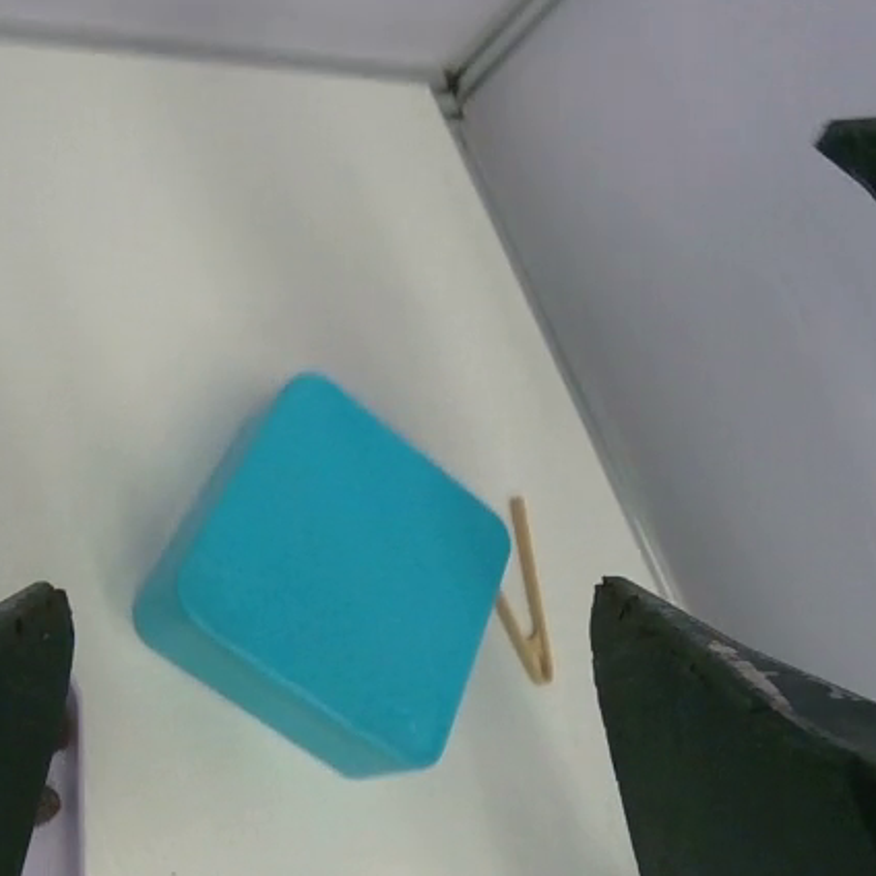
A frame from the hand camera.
Could you tell me the width of the teal box? Around 7.4 inches
What's the z-distance of the teal box from the camera? Around 19.7 inches
